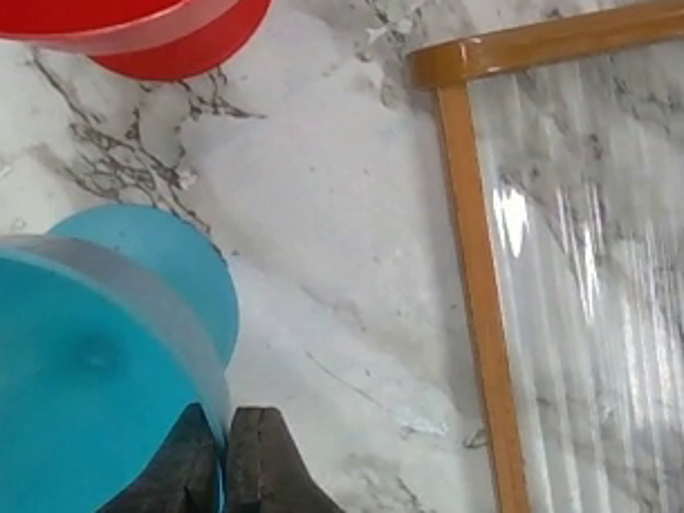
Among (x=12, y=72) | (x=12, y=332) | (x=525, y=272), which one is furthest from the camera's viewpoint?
(x=525, y=272)

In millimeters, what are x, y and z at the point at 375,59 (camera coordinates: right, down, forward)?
(10, -62, 286)

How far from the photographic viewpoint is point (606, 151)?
296 mm

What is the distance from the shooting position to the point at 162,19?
120 millimetres

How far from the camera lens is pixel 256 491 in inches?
3.91

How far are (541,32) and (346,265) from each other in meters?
0.09

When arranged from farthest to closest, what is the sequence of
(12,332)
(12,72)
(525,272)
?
(525,272) > (12,72) > (12,332)

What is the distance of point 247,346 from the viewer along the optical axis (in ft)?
0.96

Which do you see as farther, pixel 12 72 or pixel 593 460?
pixel 593 460

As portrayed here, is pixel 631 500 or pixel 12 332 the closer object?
pixel 12 332

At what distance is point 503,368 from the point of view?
27.5 centimetres

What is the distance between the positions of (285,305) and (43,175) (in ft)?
0.29

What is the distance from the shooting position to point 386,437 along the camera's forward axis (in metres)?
0.30

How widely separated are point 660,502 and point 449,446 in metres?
0.08

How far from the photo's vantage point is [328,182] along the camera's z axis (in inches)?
11.36

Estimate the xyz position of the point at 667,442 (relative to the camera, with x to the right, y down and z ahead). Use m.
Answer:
(0.111, 0.064, 0.309)

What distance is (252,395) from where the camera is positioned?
0.29 metres

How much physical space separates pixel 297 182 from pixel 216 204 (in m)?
0.03

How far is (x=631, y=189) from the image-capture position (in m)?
0.30

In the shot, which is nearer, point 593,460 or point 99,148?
point 99,148

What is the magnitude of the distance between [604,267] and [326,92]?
0.356 ft

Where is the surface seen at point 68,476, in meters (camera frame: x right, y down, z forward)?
(-0.056, 0.045, 0.175)

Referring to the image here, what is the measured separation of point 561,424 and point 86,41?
9.04 inches
